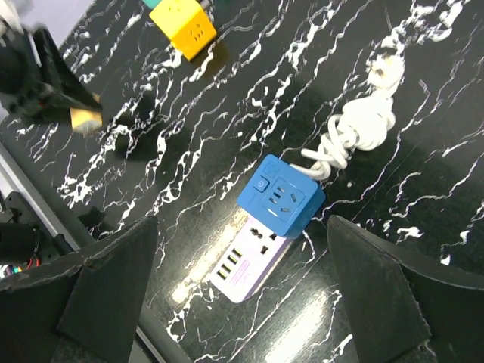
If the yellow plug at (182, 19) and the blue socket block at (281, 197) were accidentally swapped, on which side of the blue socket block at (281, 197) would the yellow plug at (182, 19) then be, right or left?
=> Right.
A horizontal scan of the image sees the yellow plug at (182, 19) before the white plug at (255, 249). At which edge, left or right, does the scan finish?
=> Right.
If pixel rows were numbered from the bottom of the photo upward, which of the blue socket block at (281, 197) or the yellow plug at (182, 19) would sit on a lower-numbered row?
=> The blue socket block.
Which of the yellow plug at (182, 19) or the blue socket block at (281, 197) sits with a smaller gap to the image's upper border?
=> The yellow plug.
